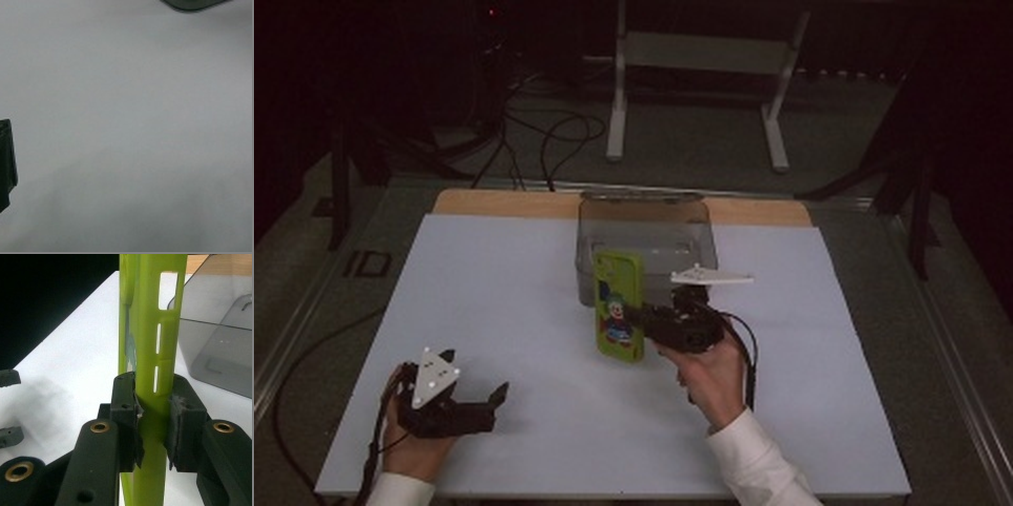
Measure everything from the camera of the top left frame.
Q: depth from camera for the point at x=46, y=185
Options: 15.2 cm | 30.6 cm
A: 15.2 cm
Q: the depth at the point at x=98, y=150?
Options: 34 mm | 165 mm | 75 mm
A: 165 mm
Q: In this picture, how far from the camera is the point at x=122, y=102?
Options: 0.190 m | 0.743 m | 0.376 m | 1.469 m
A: 0.190 m
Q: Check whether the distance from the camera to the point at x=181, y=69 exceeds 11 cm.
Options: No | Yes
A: Yes
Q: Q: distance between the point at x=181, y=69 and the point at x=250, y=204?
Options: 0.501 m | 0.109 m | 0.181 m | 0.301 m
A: 0.109 m
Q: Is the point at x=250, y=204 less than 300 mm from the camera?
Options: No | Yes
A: Yes
